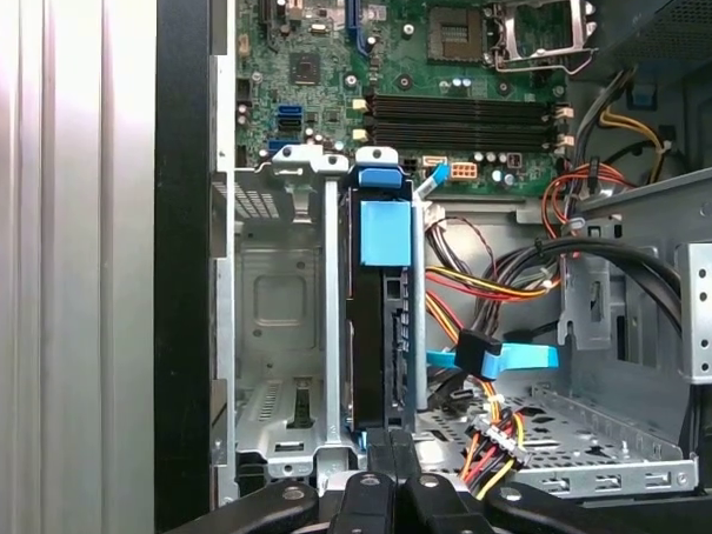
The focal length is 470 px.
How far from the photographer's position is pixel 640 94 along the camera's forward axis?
362mm

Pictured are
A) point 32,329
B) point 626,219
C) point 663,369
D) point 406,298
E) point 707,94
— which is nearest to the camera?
point 406,298

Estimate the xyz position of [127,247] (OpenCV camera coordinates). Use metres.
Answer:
(-0.162, -0.014, 0.330)

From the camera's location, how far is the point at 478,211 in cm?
34.7

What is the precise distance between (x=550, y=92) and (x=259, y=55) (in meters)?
0.214

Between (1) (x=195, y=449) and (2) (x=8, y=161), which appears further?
(2) (x=8, y=161)

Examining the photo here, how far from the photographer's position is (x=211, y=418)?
0.164 meters

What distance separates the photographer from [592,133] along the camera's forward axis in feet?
1.163

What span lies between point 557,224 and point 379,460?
26.5 cm

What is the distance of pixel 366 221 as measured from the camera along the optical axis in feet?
0.611

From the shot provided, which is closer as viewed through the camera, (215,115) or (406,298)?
(215,115)

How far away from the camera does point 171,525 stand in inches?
6.25

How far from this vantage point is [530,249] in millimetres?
301

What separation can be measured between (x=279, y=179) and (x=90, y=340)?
8.41 inches

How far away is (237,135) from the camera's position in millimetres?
319

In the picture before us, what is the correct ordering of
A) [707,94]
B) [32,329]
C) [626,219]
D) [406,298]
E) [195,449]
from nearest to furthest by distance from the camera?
[195,449]
[406,298]
[626,219]
[32,329]
[707,94]

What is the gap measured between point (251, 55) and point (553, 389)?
33.0 cm

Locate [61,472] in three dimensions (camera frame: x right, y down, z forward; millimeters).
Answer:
(-204, 142, 320)

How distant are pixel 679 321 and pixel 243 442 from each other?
21.2 centimetres

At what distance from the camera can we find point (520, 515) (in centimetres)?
9.7

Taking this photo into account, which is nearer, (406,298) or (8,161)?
(406,298)

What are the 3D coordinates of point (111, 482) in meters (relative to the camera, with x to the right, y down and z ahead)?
(-0.171, 0.151, 0.323)

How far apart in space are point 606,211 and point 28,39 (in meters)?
0.414
